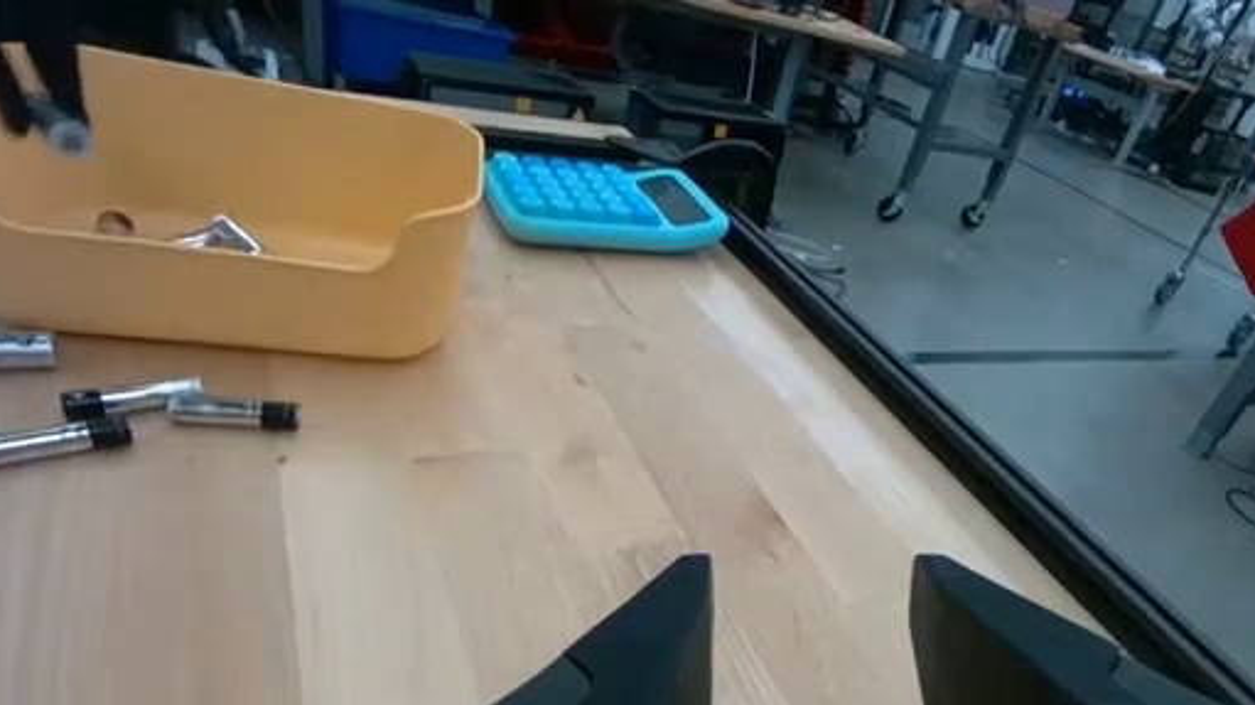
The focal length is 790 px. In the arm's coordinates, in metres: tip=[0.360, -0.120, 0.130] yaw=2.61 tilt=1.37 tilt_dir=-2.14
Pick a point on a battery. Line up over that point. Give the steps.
Battery: pixel (1, 450)
Going straight down, the gripper lands: below the image
Error right in the image ≈ -0.236 m
Error up in the image ≈ 0.135 m
Image right, in the arm's axes = (cos(yaw), sin(yaw)) = (cos(2.61), sin(2.61)) = (-0.862, 0.507)
Image up, in the arm's axes = (-sin(yaw), cos(yaw)) = (-0.507, -0.862)
Move = error right * image right + error up * image up = -0.236 * (-0.862, 0.507) + 0.135 * (-0.507, -0.862) = (0.135, -0.236) m
New position = tip + move = (0.360, -0.120) + (0.135, -0.236) = (0.495, -0.356) m
Distance to move = sqrt(0.135^2 + (-0.236)^2) = 0.272 m
Lined up before the move (within 0.02 m)? 0.272 >= 0.02, so no
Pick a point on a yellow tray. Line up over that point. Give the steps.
Yellow tray: pixel (345, 173)
Going straight down, the gripper lands: below the image
Error right in the image ≈ -0.218 m
Error up in the image ≈ 0.363 m
Image right, in the arm's axes = (cos(yaw), sin(yaw)) = (cos(2.61), sin(2.61)) = (-0.862, 0.507)
Image up, in the arm's axes = (-sin(yaw), cos(yaw)) = (-0.507, -0.862)
Move = error right * image right + error up * image up = -0.218 * (-0.862, 0.507) + 0.363 * (-0.507, -0.862) = (0.004, -0.423) m
New position = tip + move = (0.360, -0.120) + (0.004, -0.423) = (0.364, -0.543) m
Distance to move = sqrt(0.004^2 + (-0.423)^2) = 0.423 m
Lined up before the move (within 0.02 m)? 0.423 >= 0.02, so no
